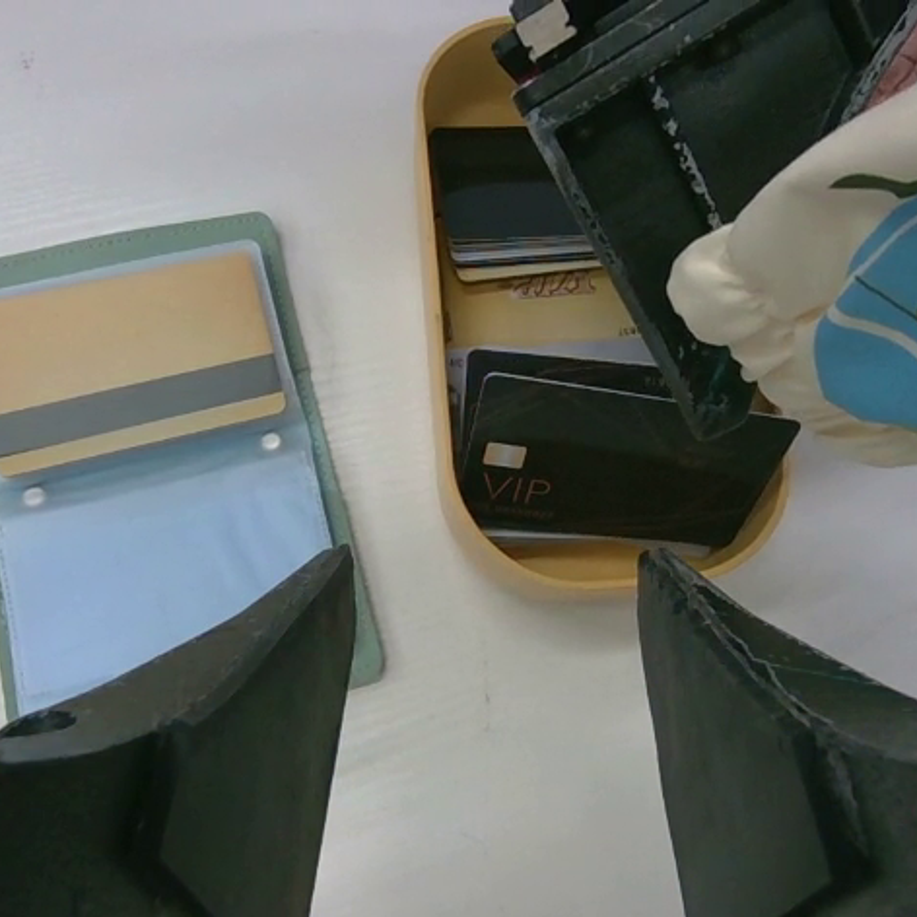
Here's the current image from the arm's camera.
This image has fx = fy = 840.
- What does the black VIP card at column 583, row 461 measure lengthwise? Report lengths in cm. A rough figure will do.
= 9
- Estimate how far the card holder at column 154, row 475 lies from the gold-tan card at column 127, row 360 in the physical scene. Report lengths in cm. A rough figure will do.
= 4
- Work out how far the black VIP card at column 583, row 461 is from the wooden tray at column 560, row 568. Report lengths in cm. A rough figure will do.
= 4
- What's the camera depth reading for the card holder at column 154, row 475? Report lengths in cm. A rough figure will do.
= 25
